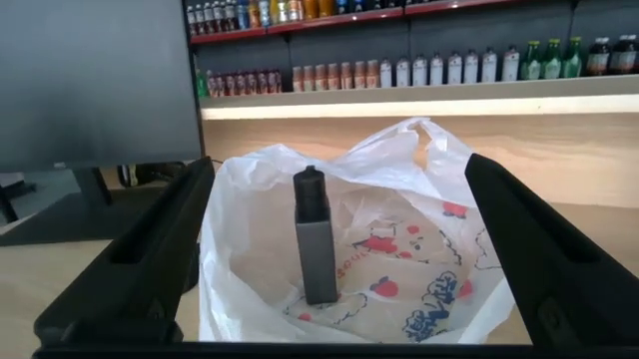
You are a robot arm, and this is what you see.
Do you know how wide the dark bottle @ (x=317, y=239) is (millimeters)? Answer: 34 millimeters
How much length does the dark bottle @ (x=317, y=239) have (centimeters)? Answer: close to 14.2 centimeters
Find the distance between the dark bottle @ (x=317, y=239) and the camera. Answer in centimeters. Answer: Approximately 31.0 centimeters.
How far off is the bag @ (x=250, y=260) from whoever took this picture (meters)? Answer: I'd say 0.386 meters.
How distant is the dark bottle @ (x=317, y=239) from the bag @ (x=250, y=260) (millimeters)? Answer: It comes to 116 millimeters.
